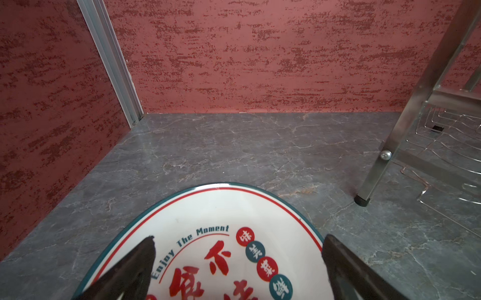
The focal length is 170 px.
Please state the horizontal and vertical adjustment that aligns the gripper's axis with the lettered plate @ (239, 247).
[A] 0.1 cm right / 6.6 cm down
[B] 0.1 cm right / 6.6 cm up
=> [A]
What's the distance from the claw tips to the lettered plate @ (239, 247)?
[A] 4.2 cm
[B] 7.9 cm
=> [B]
